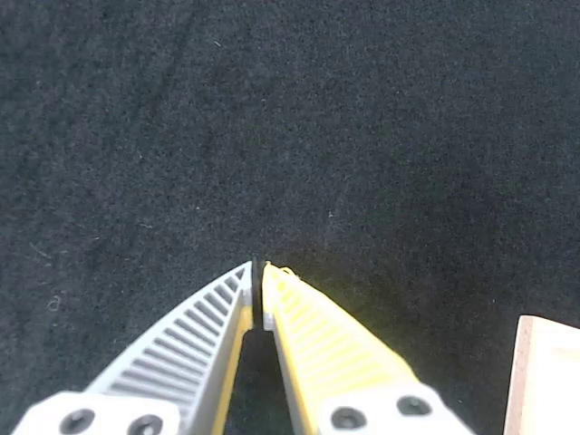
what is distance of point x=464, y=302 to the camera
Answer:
It's about 16.8 centimeters away.
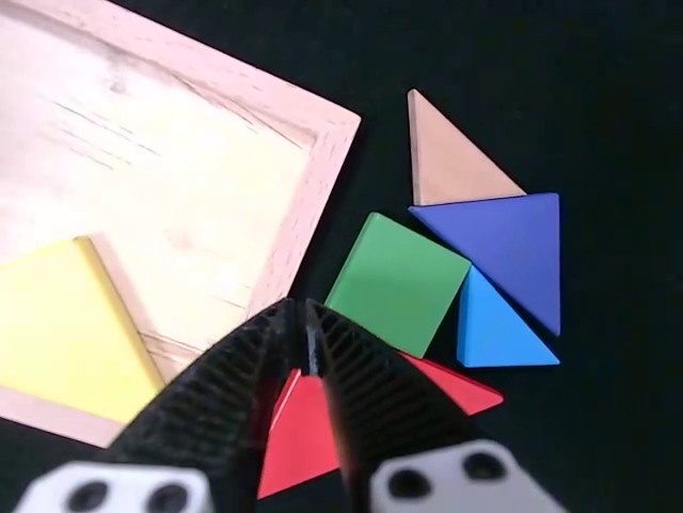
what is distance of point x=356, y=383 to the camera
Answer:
It's about 10.0 centimeters away.
